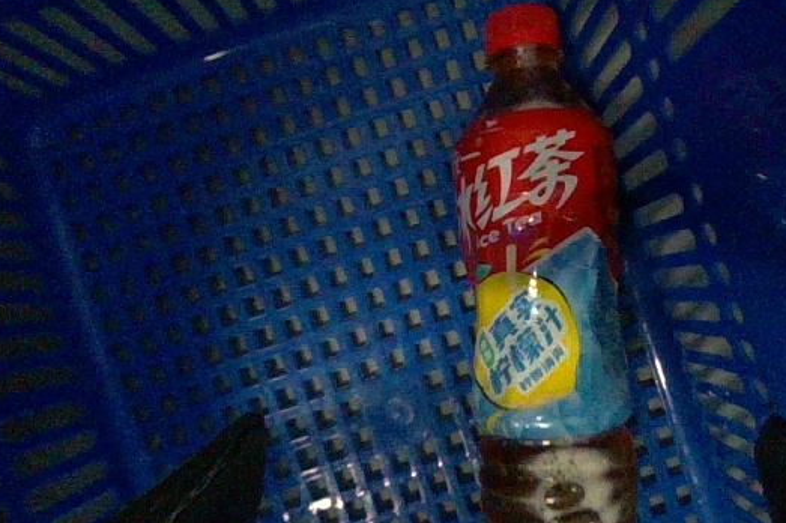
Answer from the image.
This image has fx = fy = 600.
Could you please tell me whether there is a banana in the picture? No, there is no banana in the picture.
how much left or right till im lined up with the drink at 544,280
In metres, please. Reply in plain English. 0.024 m right or so.
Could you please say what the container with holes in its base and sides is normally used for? It is normally used for holding and carrying items, such as shopping.
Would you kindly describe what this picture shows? The picture shows a bottle of iced tea with a red cap lying in a blue plastic basket, with dark gripper tips at the lower edges.
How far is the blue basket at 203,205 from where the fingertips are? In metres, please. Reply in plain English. Around 0.228 m to the blue basket at 203,205.
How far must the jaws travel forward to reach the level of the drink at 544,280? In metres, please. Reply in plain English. Approximately 0.123 m.
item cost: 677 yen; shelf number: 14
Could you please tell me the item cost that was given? The item cost given is 677 yen.
